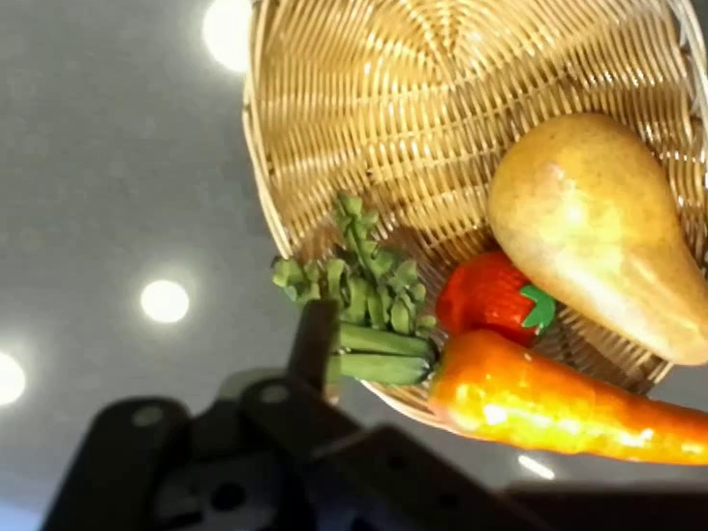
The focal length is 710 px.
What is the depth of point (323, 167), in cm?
28.4
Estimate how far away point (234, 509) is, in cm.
11.3
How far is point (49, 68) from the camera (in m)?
0.298
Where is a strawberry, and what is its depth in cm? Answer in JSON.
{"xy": [483, 294], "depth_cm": 28.3}
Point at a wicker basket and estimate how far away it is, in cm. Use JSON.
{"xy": [382, 52], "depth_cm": 28.3}
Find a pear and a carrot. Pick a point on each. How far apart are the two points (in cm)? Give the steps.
Pear: pixel (596, 227), depth ≈ 23.5 cm
Carrot: pixel (557, 399), depth ≈ 25.6 cm
Offset across the image ≈ 6.2 cm
Depth offset = 25.6 − 23.5 = 2.1 cm
Distance = √(offset across the image² + depth offset²) = √(6.2² + 2.1²) = 6.5 cm
